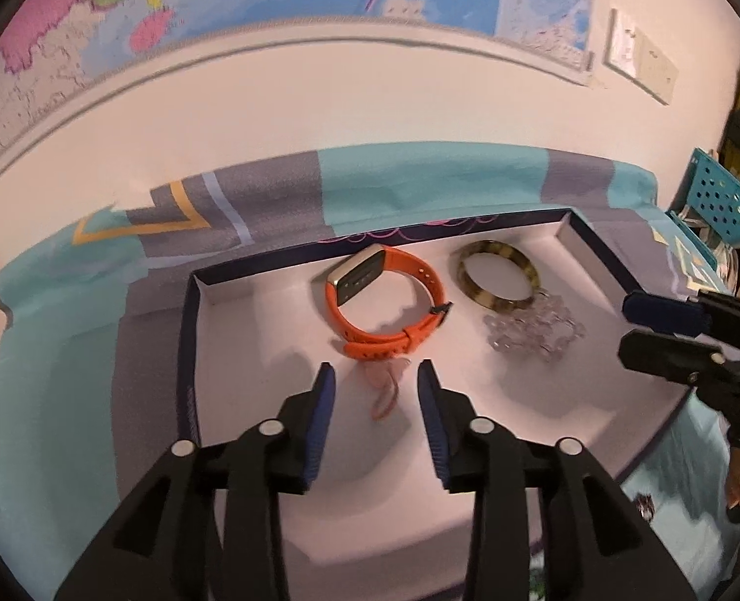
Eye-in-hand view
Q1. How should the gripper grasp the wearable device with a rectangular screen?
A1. Gently by its strap, avoiding the screen.

Q2. Find the distance between the orange smartwatch at <384, 305> and the camera. Measure in mm.
A2. The orange smartwatch at <384, 305> sits about 179 mm away.

Q3. I'm trying to tell which is farther from the camera, the surface at <351, 204> or the surface at <432, 219>.
A3. Looks like the surface at <351, 204>.

Q4. What distance is the surface at <520, 68> from the camera at in mm?
A4. Its depth is about 198 mm.

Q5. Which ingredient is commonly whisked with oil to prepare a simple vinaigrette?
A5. Vinegar.

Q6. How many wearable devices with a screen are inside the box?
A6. One.

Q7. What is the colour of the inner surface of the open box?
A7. The inner surface of the box is white.

